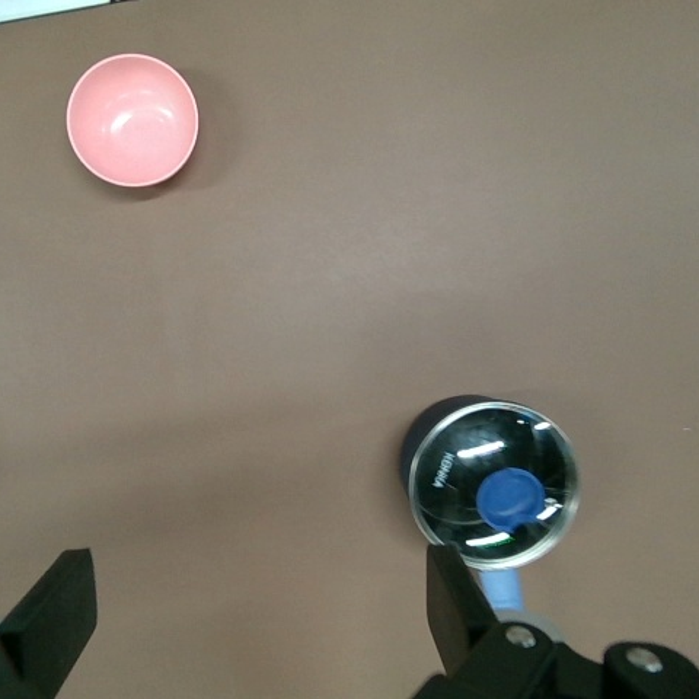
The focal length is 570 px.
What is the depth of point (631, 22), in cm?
62.4
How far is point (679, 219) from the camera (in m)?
0.637
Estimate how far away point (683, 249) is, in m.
0.639
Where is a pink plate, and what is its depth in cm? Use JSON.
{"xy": [131, 115], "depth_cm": 62.0}
